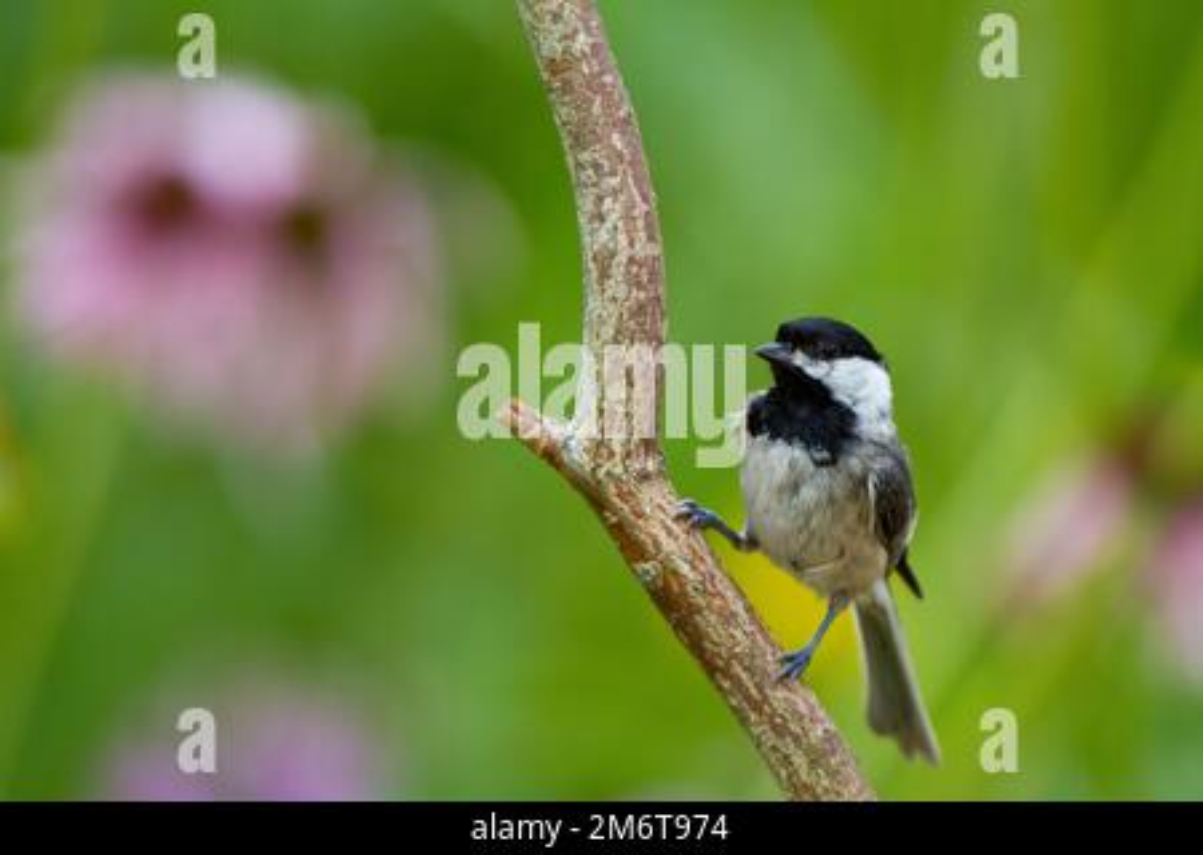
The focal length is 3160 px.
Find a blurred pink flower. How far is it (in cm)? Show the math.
Position in the image: (228, 252)
Edge pixels: (36, 177), (426, 332)
Apparent size = sqrt((426 - 36)^2 + (332 - 177)^2) = 420 px
Real size: about 10.6 cm
Depth = focal length * real size / apparent size = 3160 * 10.6 / 420 = 79.8 cm
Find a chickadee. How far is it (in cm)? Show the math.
Position in the image: (835, 506)
Edge pixels: (792, 324), (904, 752)
Apparent size = sqrt((904 - 792)^2 + (752 - 324)^2) = 442 px
Real size: about 10.2 cm
Depth = focal length * real size / apparent size = 3160 * 10.2 / 442 = 72.9 cm
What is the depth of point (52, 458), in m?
0.780
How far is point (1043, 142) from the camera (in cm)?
84.5
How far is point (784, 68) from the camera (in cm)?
83.7
